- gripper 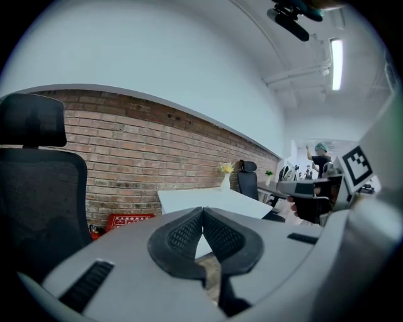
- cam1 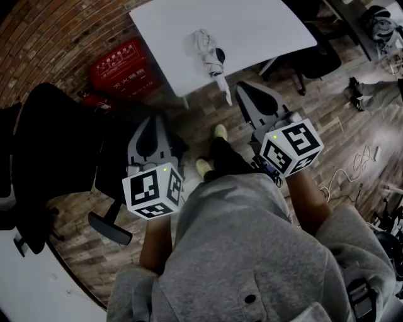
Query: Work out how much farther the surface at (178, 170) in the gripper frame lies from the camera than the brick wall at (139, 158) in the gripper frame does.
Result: 18.0cm
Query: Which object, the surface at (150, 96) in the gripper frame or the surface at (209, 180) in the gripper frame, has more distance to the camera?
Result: The surface at (209, 180) in the gripper frame
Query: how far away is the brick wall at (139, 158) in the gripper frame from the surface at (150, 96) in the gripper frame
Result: 45.2cm
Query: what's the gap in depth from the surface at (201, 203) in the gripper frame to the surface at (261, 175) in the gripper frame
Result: 115.7cm
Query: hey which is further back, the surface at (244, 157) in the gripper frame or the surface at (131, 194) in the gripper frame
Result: The surface at (244, 157) in the gripper frame
